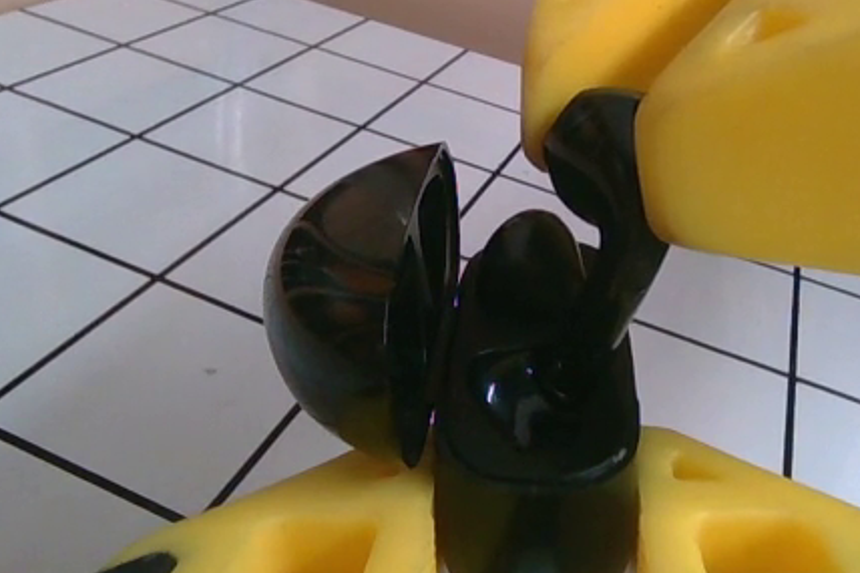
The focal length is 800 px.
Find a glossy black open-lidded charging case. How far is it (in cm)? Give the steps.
Location: (509, 358)
Opposite edges: (306, 408), (630, 347)
Size in pixels = sqrt((630 - 306)**2 + (408 - 347)**2) = 330 px
Actual size ~ 3.3 cm
Depth = focal length * actual size / size in pixels = 800 * 3.3 / 330 = 8.0 cm
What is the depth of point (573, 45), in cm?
8.1
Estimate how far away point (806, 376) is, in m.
0.405
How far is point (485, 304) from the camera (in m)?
0.086
